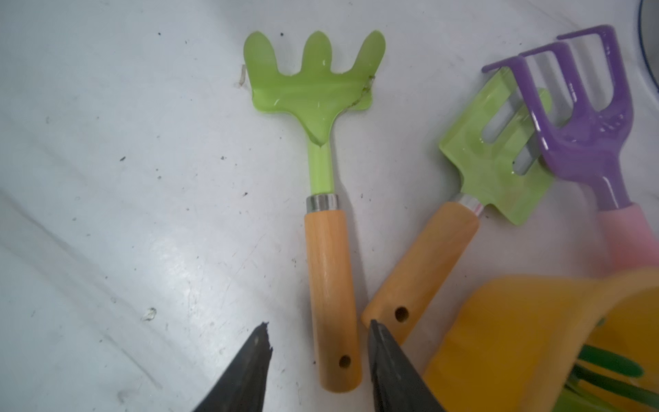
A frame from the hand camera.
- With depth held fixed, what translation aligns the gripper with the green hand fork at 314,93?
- 0.6 centimeters left and 8.2 centimeters up
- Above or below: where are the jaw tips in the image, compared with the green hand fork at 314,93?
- below
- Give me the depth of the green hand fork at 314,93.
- 13.5 centimeters
